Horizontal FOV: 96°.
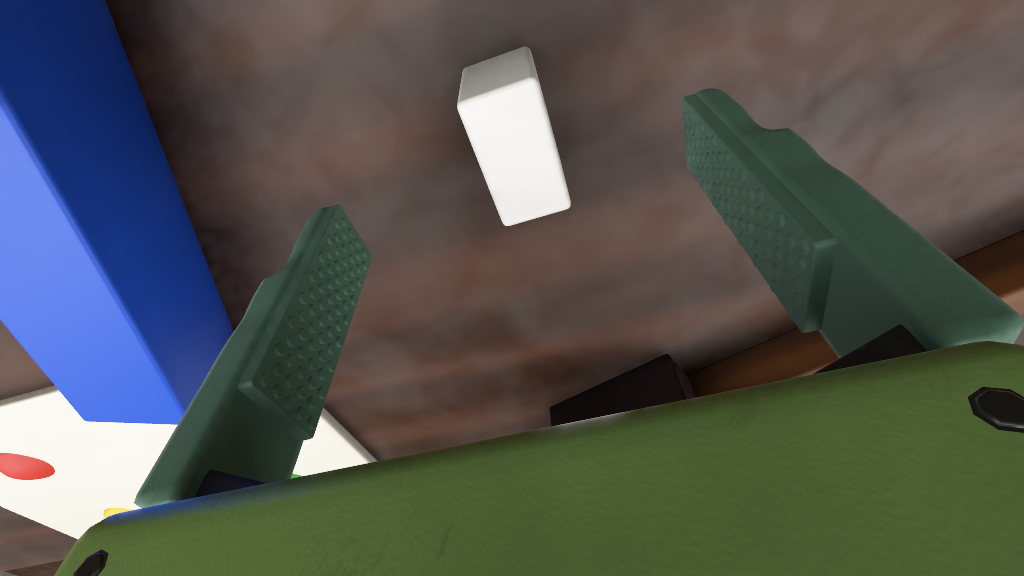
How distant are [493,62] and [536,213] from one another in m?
0.050

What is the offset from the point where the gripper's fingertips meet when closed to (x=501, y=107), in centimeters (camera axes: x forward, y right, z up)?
(-1.1, -0.2, 2.0)

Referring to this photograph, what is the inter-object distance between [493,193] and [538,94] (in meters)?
0.033

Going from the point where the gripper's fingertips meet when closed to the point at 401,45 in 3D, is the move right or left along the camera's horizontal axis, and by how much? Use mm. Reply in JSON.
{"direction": "left", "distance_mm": 36}

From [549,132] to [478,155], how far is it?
0.073 feet

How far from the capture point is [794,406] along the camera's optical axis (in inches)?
1.71

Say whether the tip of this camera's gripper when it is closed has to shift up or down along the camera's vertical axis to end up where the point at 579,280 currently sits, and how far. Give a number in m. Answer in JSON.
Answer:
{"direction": "down", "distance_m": 0.028}

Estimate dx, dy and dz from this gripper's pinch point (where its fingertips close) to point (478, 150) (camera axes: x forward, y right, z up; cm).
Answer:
(-0.3, -0.9, 1.0)

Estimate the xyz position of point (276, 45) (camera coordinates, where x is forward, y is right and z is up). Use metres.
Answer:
(0.152, -0.077, 0.079)

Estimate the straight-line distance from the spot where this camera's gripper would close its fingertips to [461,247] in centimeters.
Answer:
6.8

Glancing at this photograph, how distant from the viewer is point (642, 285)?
8.83 inches

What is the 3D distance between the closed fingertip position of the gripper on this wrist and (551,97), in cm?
4.5

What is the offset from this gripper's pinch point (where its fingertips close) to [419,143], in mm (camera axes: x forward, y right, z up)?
(32, -34, 23)

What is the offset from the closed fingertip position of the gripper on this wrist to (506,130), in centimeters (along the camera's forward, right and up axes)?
(-0.7, -0.1, 1.5)

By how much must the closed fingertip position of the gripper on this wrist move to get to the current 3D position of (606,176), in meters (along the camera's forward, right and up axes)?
(0.043, 0.038, 0.013)

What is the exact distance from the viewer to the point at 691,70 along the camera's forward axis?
0.161 meters

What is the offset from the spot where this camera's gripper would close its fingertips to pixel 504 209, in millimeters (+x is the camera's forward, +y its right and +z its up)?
(10, -2, -6)

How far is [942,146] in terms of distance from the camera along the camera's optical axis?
18.2 centimetres

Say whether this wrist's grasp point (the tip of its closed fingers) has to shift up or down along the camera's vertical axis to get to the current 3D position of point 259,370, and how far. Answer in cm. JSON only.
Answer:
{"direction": "down", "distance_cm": 4.8}

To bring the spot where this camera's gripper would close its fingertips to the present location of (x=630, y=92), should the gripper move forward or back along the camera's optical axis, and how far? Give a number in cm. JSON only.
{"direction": "forward", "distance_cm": 2.2}
